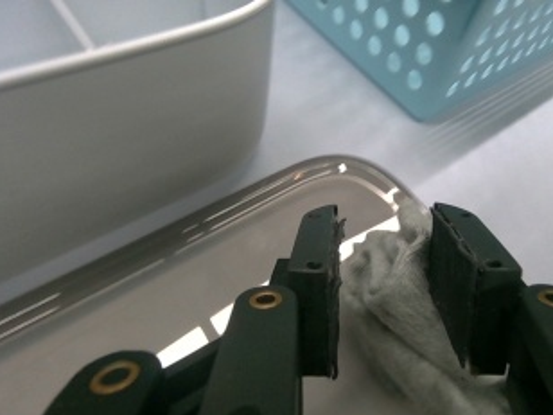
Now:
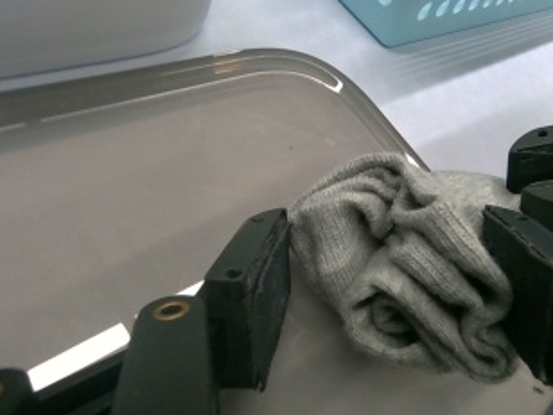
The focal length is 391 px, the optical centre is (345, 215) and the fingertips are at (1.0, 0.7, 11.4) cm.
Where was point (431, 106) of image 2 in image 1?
[467, 176]
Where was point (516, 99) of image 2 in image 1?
out of view
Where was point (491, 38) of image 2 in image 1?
[523, 85]
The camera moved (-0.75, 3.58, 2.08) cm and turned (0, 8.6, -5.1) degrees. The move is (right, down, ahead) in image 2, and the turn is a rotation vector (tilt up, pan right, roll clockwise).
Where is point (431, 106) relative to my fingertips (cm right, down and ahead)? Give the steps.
Same point in image 1: (467, 176)
Lens distortion: small
Corrected for the turn = (467, 176) rotated by (0, -8.6, 5.1) degrees = (408, 185)
Parallax in y = 185 - 106 = 79 px
Pixels from centre = 185 - 215 = -30 px
Depth = (focal length * move down - pixels from centre * move ahead) / parallax = (391 * 3.58 - (-30) * 2.08) / 79 = (1399.78 - (-62.4)) / 79 = 1462.18 / 79 = 18.5 cm
Right of the camera = (x - centre x) * depth / focal length = (431 - 345) * 18.5 / 391 = 4.1 cm
Down from the camera = (y - centre y) * depth / focal length = (106 - 215) * 18.5 / 391 = -5.2 cm
From the fingertips = (right, down, depth) - fingertips = (4.1, -5.2, 18.5) - (1.0, 0.7, 11.4) = (3.1, -5.9, 7.1) cm
Between the fingers? no
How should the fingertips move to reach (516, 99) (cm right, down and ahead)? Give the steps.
Same point in image 1: out of view, so can't triangulate
Depth by eye: about 21.6 cm
Right of the camera = (x - centre x) * depth / focal length = (516 - 345) * 21.6 / 391 = 9.4 cm
Down from the camera = (y - centre y) * depth / focal length = (99 - 215) * 21.6 / 391 = -6.4 cm
From the fingertips = (right, down, depth) - fingertips = (9.4, -6.4, 21.6) - (1.0, 0.7, 11.4) = (8.4, -7.1, 10.2) cm
Between the fingers? no
